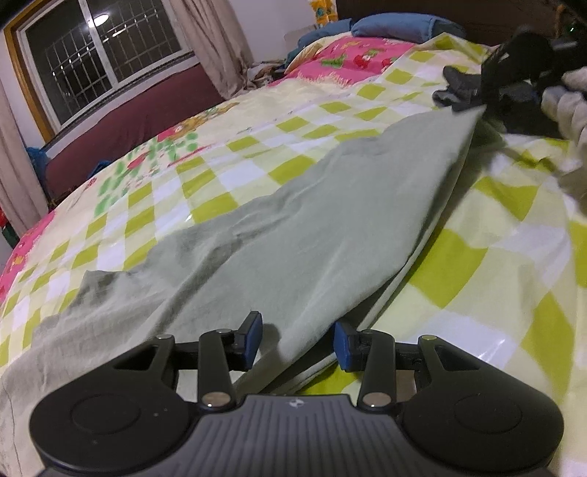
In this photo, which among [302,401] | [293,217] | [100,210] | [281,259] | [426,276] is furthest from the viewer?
[100,210]

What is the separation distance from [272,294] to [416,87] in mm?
588

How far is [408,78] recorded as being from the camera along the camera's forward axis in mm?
528

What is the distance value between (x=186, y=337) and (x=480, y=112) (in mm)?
310

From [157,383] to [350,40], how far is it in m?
1.043

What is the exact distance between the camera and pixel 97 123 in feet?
4.890

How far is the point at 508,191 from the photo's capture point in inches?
7.27

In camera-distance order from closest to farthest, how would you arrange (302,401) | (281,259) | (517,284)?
(302,401), (517,284), (281,259)

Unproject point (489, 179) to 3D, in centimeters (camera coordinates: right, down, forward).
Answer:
(17.9, -7.1, 20.2)

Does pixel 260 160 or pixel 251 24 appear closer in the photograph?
pixel 260 160

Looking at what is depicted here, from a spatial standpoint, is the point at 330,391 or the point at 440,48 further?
the point at 440,48

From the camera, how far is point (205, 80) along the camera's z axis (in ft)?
5.395

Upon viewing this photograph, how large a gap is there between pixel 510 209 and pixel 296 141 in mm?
352

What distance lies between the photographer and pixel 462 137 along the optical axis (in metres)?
0.186

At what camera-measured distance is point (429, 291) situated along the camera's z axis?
0.154 m

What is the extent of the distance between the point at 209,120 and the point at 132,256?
639 millimetres

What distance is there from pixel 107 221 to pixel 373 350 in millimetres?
505

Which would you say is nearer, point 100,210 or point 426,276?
point 426,276

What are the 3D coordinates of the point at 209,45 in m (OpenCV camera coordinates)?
(-0.632, -1.536, 1.495)

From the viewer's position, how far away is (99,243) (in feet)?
1.189

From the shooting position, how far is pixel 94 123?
4.995 feet

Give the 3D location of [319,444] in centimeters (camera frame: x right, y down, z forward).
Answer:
(0.5, 3.9, 4.6)

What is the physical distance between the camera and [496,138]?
0.859ft
